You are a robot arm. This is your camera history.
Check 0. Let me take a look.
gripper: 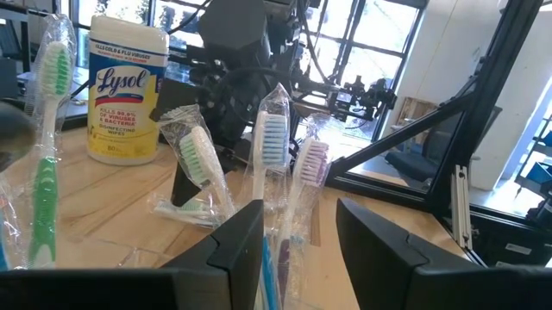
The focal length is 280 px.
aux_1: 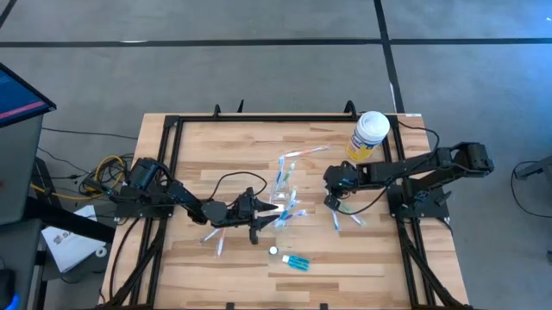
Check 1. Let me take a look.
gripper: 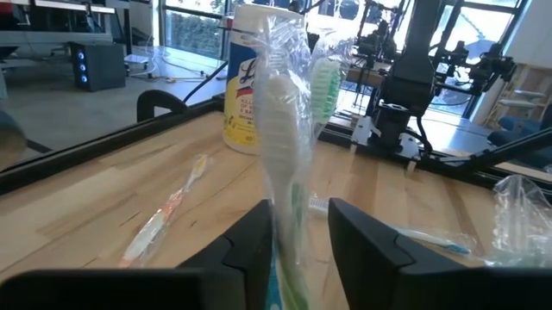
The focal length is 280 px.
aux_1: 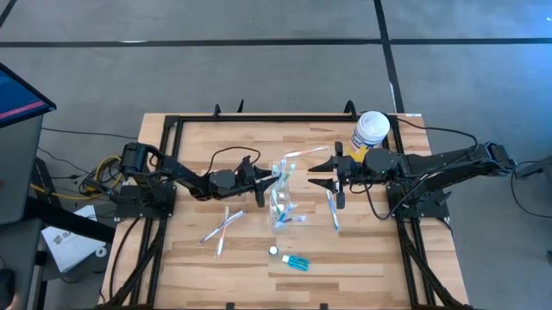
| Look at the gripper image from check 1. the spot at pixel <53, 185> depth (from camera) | 305 mm |
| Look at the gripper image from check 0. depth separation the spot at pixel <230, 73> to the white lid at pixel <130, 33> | 100 mm |
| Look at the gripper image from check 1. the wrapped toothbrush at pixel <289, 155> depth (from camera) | 105 mm |
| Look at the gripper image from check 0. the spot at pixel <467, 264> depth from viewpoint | 61 mm |
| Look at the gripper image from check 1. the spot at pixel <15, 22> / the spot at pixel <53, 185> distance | 3509 mm |
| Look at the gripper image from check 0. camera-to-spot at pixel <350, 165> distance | 543 mm |
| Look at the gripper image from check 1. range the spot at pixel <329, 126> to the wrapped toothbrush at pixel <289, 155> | 504 mm |
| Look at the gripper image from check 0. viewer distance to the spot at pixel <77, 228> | 287 mm |
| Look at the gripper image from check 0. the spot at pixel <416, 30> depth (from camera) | 4073 mm |
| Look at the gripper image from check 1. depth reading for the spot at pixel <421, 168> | 508 mm |
